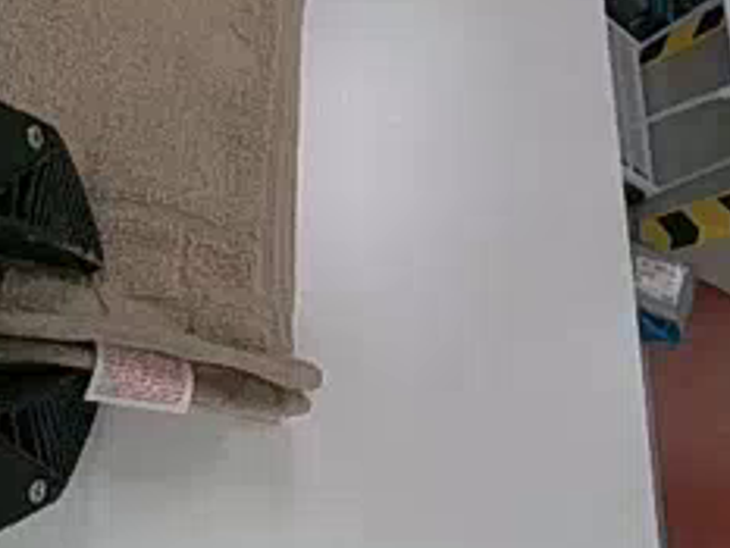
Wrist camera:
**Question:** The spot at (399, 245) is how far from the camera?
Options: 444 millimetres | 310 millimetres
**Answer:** 310 millimetres

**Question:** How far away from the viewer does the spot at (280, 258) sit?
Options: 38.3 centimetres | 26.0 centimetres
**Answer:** 26.0 centimetres

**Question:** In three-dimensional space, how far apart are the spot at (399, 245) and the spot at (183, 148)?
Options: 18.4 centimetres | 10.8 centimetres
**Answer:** 10.8 centimetres

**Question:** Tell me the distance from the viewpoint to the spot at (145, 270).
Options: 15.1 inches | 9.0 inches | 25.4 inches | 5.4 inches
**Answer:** 9.0 inches

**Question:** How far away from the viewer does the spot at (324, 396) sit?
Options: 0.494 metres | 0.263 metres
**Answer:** 0.263 metres

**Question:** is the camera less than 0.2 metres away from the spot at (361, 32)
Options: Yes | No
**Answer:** No

